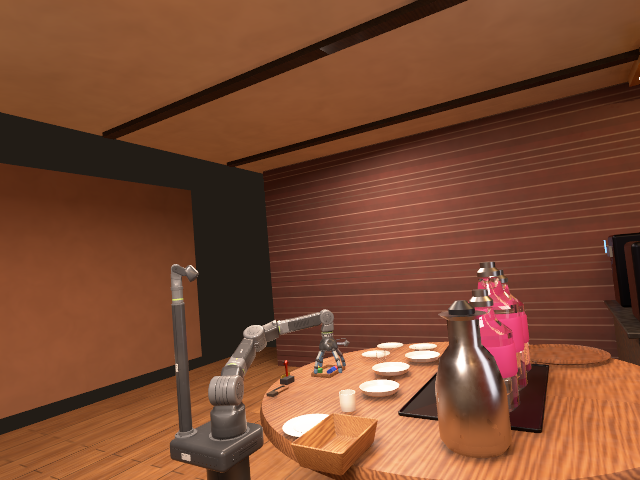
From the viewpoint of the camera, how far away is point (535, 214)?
4.42 meters

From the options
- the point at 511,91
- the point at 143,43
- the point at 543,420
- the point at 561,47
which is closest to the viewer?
the point at 543,420

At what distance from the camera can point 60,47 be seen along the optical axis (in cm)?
262.9

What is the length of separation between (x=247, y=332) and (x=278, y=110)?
269.6 cm

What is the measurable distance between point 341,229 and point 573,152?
2.87 m

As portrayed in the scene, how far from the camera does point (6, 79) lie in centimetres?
296.9

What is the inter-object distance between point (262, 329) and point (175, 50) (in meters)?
2.06

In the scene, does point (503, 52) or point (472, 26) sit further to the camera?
point (503, 52)

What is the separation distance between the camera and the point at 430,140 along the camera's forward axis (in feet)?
16.50

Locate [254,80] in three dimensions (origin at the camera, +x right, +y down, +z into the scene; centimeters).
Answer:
(-52.2, -127.1, 321.0)

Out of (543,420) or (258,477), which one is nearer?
(543,420)

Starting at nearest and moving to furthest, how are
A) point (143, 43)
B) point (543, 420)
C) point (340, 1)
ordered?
point (543, 420)
point (340, 1)
point (143, 43)

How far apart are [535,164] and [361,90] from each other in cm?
219.0

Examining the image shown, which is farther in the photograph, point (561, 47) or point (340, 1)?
point (561, 47)

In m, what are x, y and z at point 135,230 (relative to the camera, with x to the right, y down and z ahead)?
(-2.998, -0.154, 6.546)

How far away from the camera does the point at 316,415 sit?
1.95 metres

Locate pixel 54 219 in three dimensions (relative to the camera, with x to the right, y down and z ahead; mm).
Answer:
(-3634, -281, 5515)

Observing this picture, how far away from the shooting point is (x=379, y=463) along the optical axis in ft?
4.80

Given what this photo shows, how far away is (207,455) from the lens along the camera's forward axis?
1508 millimetres

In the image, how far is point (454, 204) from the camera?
4873 millimetres

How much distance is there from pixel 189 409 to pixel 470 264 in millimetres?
3901

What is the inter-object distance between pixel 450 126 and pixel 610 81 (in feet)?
5.22

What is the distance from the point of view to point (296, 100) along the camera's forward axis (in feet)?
12.43
